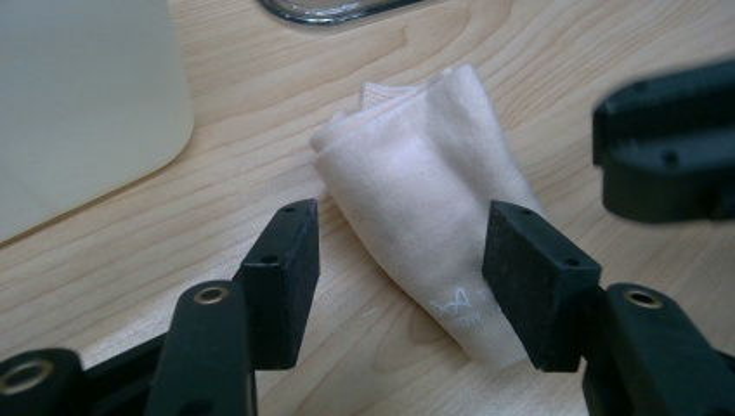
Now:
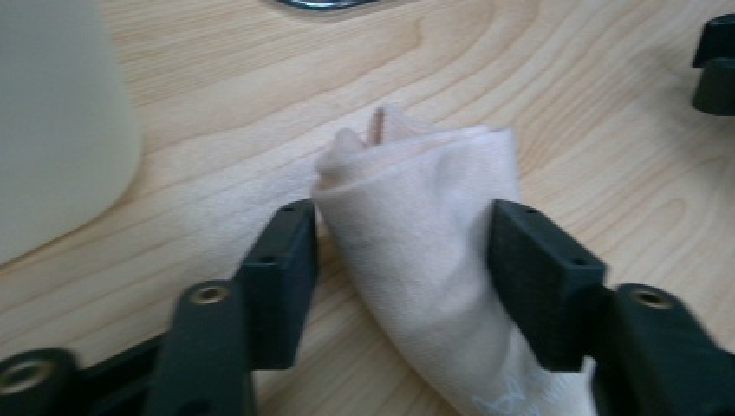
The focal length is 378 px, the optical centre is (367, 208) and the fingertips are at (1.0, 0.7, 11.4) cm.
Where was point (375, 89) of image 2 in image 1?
[368, 78]
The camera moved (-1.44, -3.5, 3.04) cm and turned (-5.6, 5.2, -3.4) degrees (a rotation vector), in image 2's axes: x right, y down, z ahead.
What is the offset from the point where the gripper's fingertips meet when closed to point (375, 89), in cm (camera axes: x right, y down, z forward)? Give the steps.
In image 1: (368, 78)
Lens distortion: small
Corrected for the turn = (368, 78) rotated by (5.6, -5.2, 3.4) degrees = (342, 34)
Shift in y = 34 - 89 = -55 px
Pixels from centre = 34 - 208 = -174 px
Depth = (focal length * move down - pixels from centre * move ahead) / shift = (378 * (-3.5) - (-174) * 3.04) / (-55) = (-1323 - (-528.96)) / (-55) = -794.04 / (-55) = 14.4 cm
Right of the camera = (x - centre x) * depth / focal length = (375 - 367) * 14.4 / 378 = 0.3 cm
Down from the camera = (y - centre y) * depth / focal length = (89 - 208) * 14.4 / 378 = -4.5 cm
Offset = (right, down, depth) - fingertips = (0.3, -4.5, 14.4) - (1.0, 0.7, 11.4) = (-0.7, -5.2, 3.0) cm
Between the fingers? no
